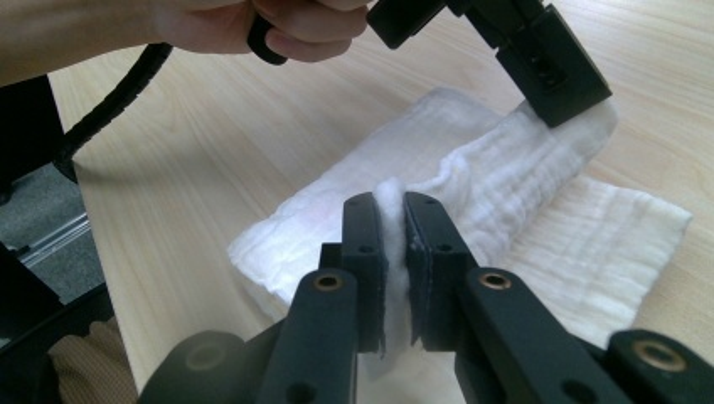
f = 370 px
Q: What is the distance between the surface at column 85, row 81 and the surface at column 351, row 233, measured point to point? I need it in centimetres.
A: ~38.3 cm
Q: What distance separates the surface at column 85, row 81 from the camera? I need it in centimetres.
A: ~34.3 cm
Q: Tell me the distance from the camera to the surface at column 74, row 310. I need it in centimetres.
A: ~37.0 cm
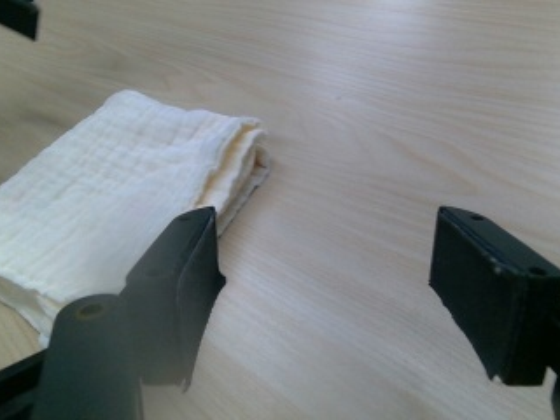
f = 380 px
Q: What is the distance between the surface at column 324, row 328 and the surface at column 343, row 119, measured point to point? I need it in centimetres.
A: ~13.7 cm
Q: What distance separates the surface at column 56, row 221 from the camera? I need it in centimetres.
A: ~21.1 cm
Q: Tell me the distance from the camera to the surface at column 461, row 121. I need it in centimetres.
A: ~22.2 cm
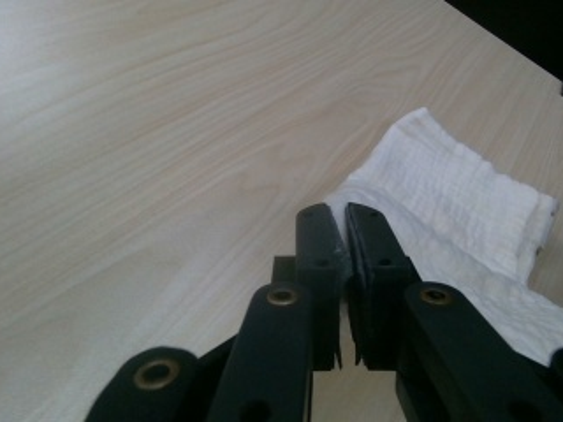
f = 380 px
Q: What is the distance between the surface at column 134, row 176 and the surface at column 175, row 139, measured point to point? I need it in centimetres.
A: ~3.8 cm
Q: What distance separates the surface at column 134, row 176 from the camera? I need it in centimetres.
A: ~22.5 cm
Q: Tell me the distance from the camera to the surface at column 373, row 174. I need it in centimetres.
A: ~27.2 cm
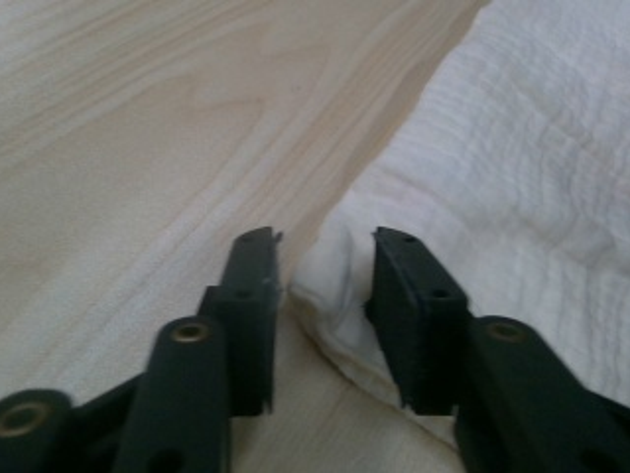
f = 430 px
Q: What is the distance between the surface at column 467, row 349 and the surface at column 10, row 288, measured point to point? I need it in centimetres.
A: ~9.7 cm
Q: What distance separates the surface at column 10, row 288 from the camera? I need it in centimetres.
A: ~9.2 cm
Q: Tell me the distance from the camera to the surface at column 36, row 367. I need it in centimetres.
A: ~8.8 cm
